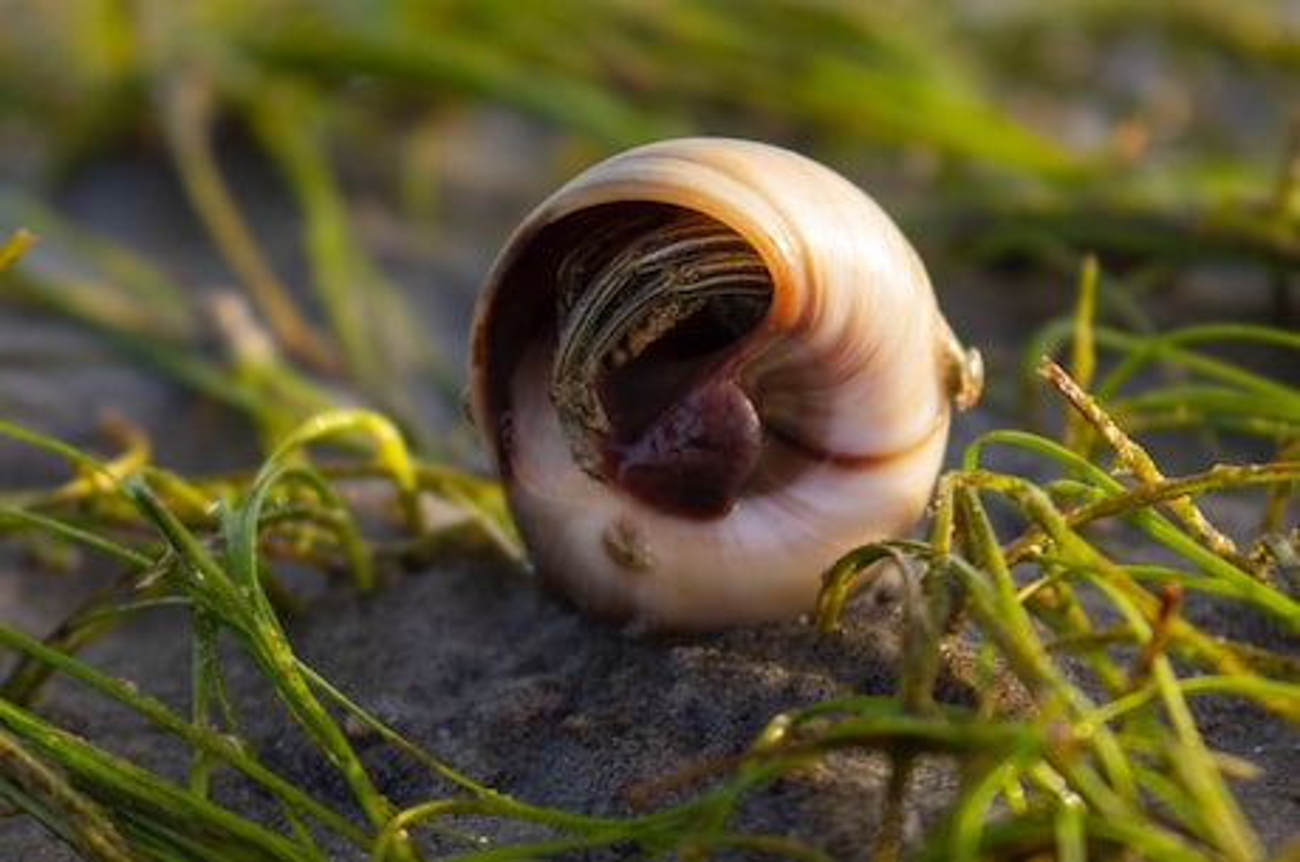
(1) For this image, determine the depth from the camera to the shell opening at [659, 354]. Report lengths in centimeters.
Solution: 23.2
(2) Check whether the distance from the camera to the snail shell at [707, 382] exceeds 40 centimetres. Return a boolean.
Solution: False
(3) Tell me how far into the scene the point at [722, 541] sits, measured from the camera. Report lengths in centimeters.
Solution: 22.3
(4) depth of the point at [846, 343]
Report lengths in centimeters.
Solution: 21.7
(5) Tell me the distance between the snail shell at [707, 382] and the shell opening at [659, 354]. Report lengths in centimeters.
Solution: 1.1
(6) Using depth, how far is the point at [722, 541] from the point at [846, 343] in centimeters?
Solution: 2.2
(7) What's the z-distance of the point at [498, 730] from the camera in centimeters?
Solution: 22.4
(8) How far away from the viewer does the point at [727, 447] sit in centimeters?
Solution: 22.3
